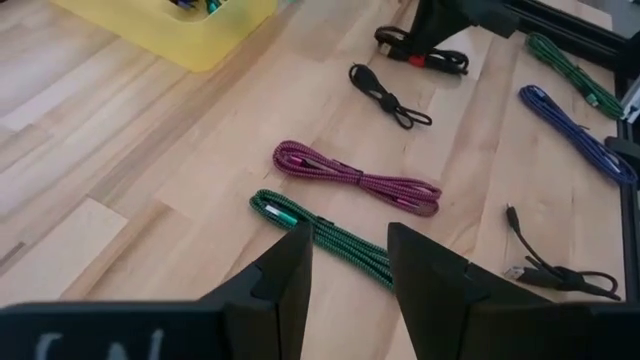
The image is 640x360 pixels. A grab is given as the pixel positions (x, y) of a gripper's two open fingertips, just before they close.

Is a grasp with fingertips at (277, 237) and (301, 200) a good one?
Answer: Yes

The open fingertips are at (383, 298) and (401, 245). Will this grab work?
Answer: No

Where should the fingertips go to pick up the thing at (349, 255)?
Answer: [[309, 254], [332, 214]]

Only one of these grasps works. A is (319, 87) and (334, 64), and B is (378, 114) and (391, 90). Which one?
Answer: B

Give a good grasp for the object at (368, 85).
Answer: [[366, 113], [397, 87]]

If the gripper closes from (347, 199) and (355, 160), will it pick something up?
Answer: Yes

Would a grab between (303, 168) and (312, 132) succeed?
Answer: No

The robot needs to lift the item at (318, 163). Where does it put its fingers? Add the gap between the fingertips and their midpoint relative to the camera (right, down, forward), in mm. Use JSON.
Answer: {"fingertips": [[353, 196], [359, 165]], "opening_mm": 36, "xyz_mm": [33, -2, 316]}

